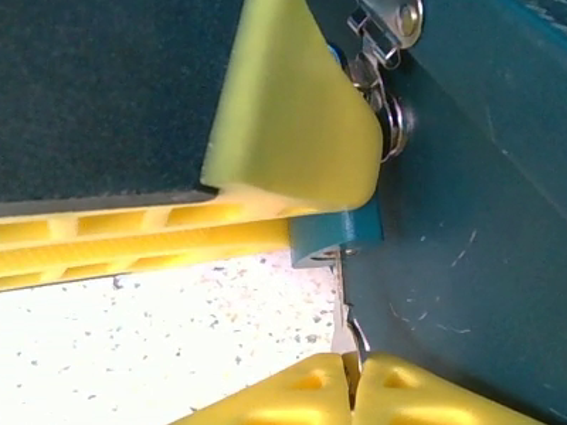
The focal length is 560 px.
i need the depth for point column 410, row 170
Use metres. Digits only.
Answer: 0.091
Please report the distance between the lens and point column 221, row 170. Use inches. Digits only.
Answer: 2.4
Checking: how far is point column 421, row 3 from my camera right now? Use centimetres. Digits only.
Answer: 7.3
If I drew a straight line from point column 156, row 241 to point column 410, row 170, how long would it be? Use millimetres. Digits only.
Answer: 43
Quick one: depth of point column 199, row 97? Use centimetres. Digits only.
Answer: 6.2
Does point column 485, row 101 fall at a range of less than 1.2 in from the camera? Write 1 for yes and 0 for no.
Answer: 0
